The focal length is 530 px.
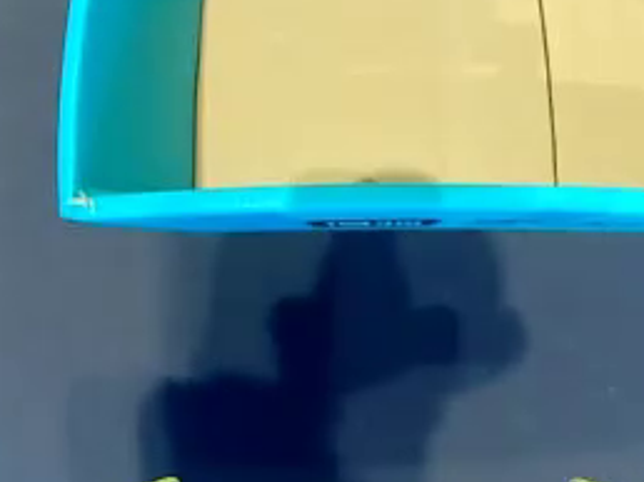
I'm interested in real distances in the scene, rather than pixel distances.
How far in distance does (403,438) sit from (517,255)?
0.129m

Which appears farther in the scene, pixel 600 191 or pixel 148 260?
pixel 148 260

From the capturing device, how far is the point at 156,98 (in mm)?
241

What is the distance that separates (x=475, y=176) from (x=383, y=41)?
0.097 m

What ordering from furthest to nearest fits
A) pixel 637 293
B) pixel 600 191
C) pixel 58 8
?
1. pixel 58 8
2. pixel 637 293
3. pixel 600 191

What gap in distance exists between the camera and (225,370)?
30.8 cm

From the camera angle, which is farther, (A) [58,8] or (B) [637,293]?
(A) [58,8]

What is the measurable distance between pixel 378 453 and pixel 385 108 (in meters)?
0.204

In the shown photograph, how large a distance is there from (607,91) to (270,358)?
0.870 feet

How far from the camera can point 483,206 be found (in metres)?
0.157

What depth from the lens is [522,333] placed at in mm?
292

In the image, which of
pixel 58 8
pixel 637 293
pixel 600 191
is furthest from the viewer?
pixel 58 8

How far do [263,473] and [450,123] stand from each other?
24.0 centimetres

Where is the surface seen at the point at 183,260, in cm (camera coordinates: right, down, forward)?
(-8.3, 1.1, 31.0)

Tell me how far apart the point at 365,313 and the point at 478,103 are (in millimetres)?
139

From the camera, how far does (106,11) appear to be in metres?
0.185

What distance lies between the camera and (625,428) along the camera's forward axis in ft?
0.935

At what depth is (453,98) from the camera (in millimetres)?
294

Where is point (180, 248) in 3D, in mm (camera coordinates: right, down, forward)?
(-85, 4, 310)

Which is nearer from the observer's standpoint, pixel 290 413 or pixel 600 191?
pixel 600 191

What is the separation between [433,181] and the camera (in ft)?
0.965

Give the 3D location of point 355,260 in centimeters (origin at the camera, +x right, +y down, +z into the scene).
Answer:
(1.9, 1.1, 30.1)

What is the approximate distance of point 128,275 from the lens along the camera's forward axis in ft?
1.027
